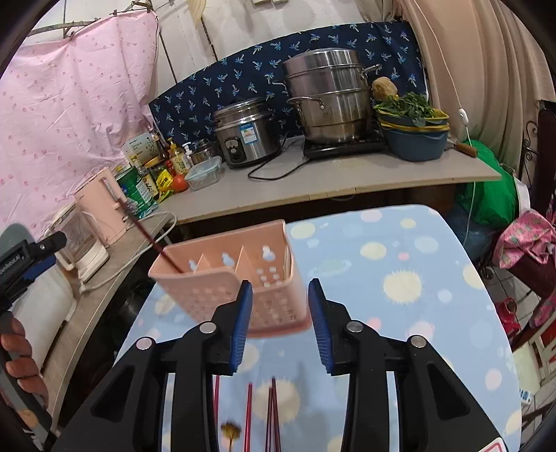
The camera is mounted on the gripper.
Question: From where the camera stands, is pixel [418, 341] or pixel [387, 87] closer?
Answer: pixel [418, 341]

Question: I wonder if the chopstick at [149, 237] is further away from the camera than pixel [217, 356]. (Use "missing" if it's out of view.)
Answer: yes

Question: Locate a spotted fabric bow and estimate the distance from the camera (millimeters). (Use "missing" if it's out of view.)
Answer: missing

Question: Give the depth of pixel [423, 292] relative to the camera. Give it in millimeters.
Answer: 255

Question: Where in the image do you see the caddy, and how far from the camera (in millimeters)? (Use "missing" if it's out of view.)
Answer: [222, 282], 218 mm

